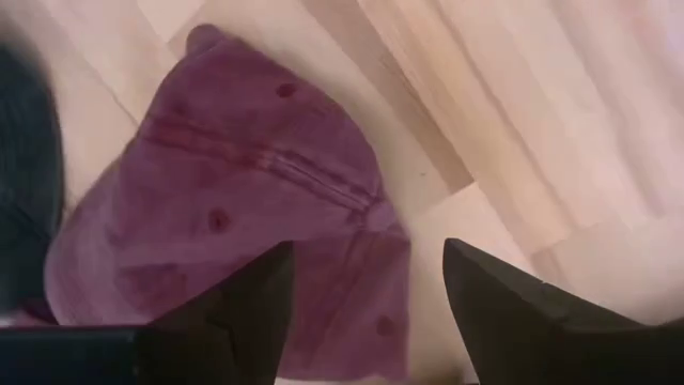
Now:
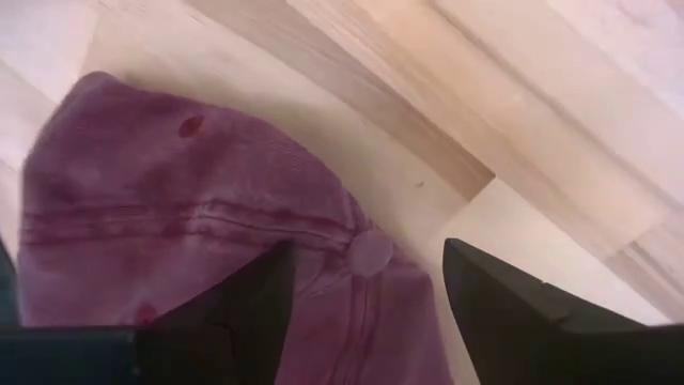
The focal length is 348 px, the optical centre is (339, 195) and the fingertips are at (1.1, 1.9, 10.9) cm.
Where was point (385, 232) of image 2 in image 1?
[388, 202]
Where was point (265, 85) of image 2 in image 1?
[333, 70]
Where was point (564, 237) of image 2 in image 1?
[508, 235]
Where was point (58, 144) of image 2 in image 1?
[190, 74]
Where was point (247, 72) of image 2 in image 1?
[323, 57]
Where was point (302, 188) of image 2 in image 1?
[356, 163]
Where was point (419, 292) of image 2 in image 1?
[401, 248]
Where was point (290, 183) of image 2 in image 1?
[350, 157]
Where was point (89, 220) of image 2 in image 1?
[189, 134]
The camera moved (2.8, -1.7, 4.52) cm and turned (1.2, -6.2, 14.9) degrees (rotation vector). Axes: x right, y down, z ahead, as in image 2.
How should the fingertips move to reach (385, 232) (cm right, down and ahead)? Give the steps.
In image 1: (388, 202)
Lens distortion: small
Without the rotation = (388, 202) rotated by (-1.2, 6.2, -14.9) degrees = (428, 191)
Shift in x = 428 - 385 = 43 px
Pixels from centre = 428 - 339 = 89 px
Depth = (focal length * move right - pixels from centre * move ahead) / shift = (348 * 2.8 - 89 * 4.52) / 43 = (974.4 - 402.28) / 43 = 572.12 / 43 = 13.3 cm
Right of the camera = (x - centre x) * depth / focal length = (385 - 339) * 13.3 / 348 = 1.8 cm
Down from the camera = (y - centre y) * depth / focal length = (232 - 195) * 13.3 / 348 = 1.4 cm
From the fingertips = (right, down, depth) - fingertips = (1.8, 1.4, 13.3) - (1.1, 1.9, 10.9) = (0.7, -0.5, 2.4) cm
Would the fingertips close on that exact spot? no
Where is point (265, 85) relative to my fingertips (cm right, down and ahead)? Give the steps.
In image 1: (333, 70)
Lens distortion: small
Without the rotation = (333, 70) rotated by (-1.2, 6.2, -14.9) degrees = (339, 79)
Shift in x = 339 - 265 = 74 px
Pixels from centre = 339 - 339 = 0 px
Depth = (focal length * move right - pixels from centre * move ahead) / shift = (348 * 2.8 - 0 * 4.52) / 74 = (974.4 - 0) / 74 = 974.4 / 74 = 13.2 cm
Right of the camera = (x - centre x) * depth / focal length = (265 - 339) * 13.2 / 348 = -2.8 cm
Down from the camera = (y - centre y) * depth / focal length = (85 - 195) * 13.2 / 348 = -4.2 cm
From the fingertips = (right, down, depth) - fingertips = (-2.8, -4.2, 13.2) - (1.1, 1.9, 10.9) = (-3.9, -6.1, 2.3) cm
Would the fingertips close on that exact spot? no
